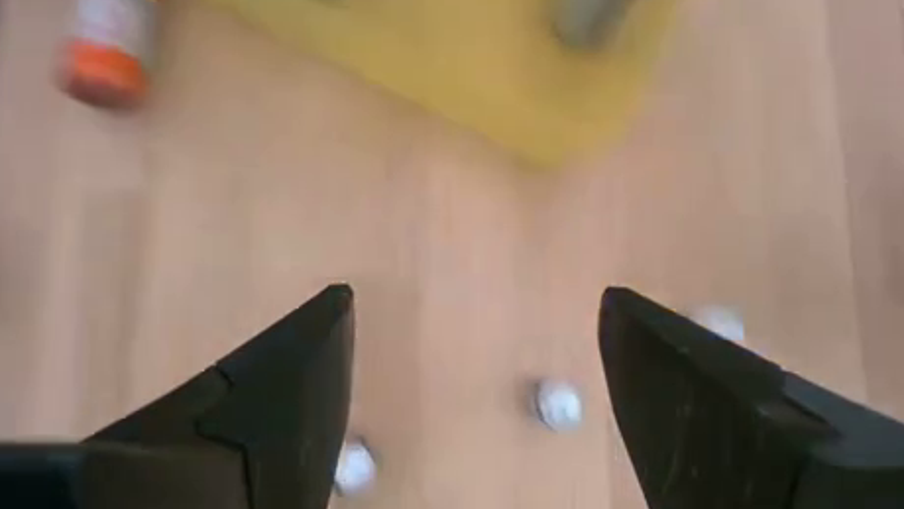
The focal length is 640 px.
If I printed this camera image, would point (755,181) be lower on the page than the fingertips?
No.
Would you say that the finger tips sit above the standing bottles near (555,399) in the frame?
Yes.
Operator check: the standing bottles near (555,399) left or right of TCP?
I'm going with right.
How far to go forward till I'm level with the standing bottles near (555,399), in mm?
141 mm ahead.
